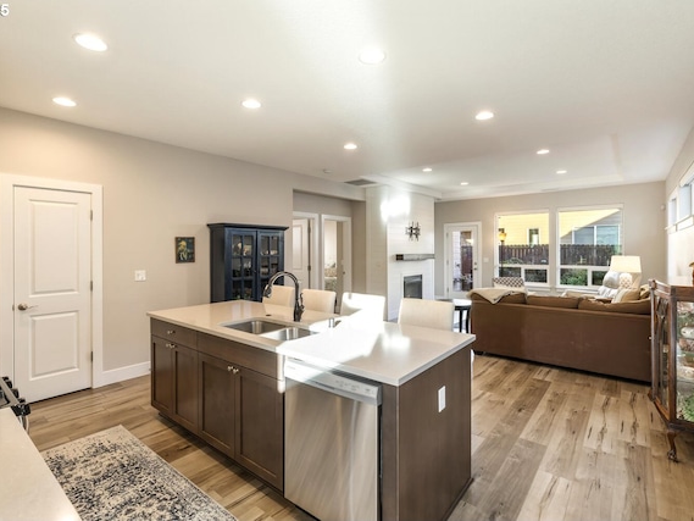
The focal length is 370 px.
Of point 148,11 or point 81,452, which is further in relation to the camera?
point 81,452

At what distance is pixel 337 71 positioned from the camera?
2.66 metres

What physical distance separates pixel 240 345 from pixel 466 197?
8139 mm

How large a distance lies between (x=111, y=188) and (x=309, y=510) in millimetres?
3726

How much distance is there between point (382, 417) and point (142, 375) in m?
3.68

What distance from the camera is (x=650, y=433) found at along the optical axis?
115 inches

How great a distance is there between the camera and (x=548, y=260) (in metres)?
8.34

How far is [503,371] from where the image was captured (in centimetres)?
437

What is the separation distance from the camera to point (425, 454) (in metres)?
1.77

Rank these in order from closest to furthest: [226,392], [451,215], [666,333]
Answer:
[226,392] → [666,333] → [451,215]

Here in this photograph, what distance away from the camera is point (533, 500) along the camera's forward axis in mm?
2145

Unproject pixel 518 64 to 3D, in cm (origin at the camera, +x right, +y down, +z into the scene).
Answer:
(118, -135, 256)

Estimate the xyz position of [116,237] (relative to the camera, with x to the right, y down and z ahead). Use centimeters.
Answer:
(-249, -25, 400)

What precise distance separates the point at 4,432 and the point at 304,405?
1151 millimetres

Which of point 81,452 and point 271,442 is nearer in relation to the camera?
point 271,442

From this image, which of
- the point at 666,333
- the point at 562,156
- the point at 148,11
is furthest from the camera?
the point at 562,156

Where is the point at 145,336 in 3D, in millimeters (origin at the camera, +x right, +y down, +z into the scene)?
(-2325, 875, 4281)

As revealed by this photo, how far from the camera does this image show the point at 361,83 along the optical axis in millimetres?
2857

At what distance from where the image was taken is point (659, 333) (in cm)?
303

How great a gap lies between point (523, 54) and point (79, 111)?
370 centimetres

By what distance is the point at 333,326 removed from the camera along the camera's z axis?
8.60 feet

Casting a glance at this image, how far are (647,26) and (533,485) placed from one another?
278 cm

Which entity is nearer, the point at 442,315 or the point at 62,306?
the point at 442,315
